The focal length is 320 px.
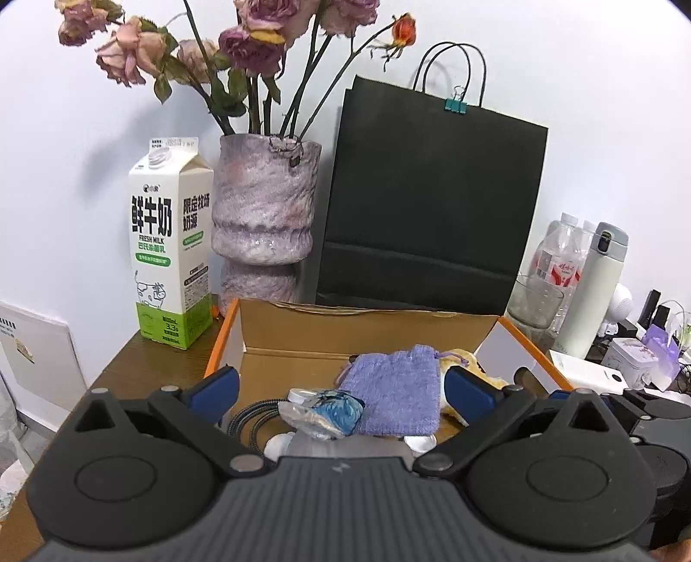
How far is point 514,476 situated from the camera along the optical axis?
50 mm

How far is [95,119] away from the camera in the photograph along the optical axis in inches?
15.20

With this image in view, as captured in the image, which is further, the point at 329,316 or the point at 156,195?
the point at 329,316

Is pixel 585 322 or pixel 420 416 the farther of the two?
pixel 585 322

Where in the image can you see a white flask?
[598, 285]

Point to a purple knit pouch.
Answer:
(395, 396)

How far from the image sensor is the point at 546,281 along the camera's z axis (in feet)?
1.526

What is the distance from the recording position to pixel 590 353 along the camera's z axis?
1.498 feet

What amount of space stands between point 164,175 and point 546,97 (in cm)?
56.4

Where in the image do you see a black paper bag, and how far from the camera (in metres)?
[428,207], 0.363 metres

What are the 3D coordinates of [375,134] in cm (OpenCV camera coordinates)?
(3.7, -17.4, 33.3)

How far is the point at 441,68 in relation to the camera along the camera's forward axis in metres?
0.379

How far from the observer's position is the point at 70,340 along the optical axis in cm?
55.7

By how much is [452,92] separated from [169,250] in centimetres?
43.5

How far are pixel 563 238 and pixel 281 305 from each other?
1.531 feet

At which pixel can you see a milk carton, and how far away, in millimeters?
(171,263), 298 millimeters

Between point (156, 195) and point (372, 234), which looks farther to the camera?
point (372, 234)

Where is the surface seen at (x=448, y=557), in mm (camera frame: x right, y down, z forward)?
(16, 40, 34)

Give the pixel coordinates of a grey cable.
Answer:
[240, 418]

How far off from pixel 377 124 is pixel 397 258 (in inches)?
6.30

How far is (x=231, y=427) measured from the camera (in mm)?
244

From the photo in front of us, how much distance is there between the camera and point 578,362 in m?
0.379
